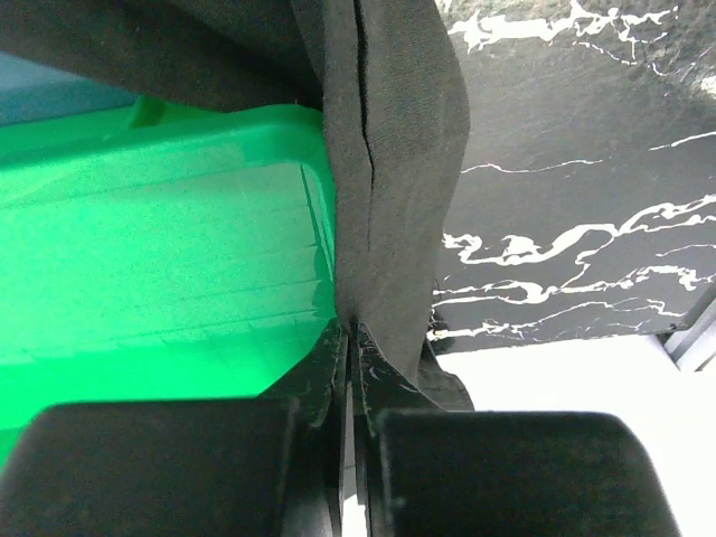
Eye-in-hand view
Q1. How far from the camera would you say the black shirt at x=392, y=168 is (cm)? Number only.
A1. 14.0

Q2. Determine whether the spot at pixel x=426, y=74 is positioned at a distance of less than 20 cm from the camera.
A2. Yep.

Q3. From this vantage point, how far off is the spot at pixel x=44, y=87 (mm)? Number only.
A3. 154

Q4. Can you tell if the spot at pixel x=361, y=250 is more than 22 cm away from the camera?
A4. Nope.

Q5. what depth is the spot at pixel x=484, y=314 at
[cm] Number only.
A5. 28.5

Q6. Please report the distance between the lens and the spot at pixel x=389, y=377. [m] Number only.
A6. 0.094

